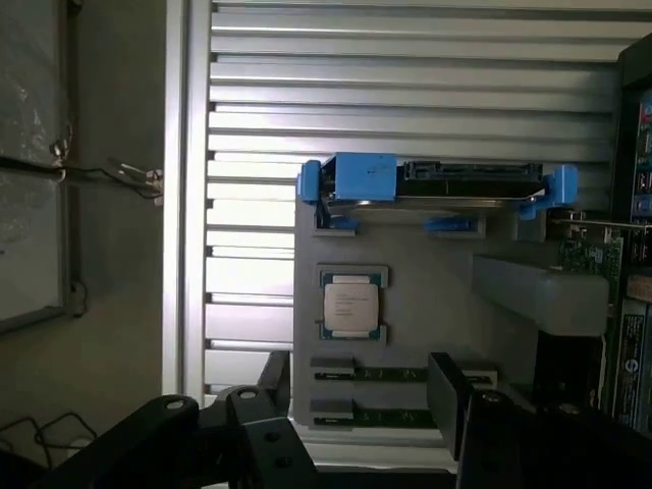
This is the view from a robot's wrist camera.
distance camera to the grey tray @ (438, 296):
0.33 m
the hard drive @ (470, 181) vs point (404, 388) farther:
Point (404, 388)
depth to the cpu @ (350, 305):
0.31 m
more distant: point (316, 176) or point (534, 53):
Point (534, 53)
deeper of point (601, 240) and point (567, 132):
Point (567, 132)
Euclidean distance the hard drive @ (470, 181) to the grey tray @ (438, 296):
0.17 m
